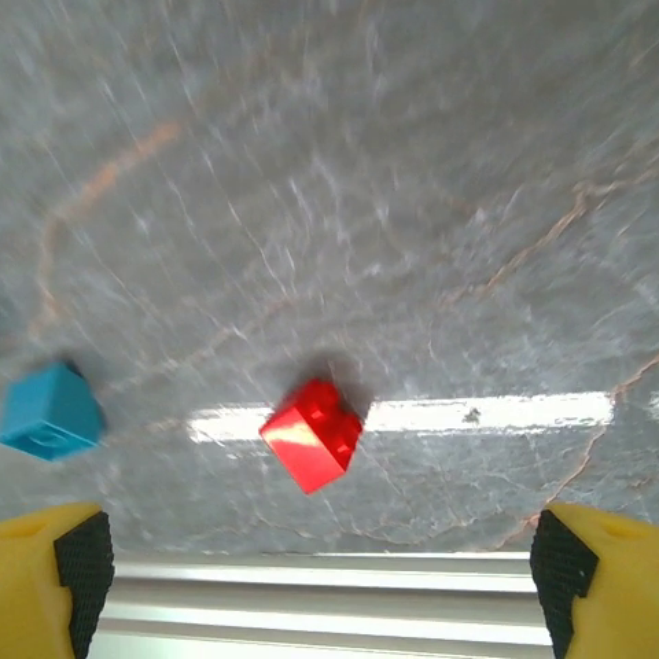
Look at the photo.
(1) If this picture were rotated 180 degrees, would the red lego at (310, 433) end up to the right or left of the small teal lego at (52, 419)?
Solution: left
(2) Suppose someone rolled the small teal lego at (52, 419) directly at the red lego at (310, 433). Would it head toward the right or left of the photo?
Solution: right
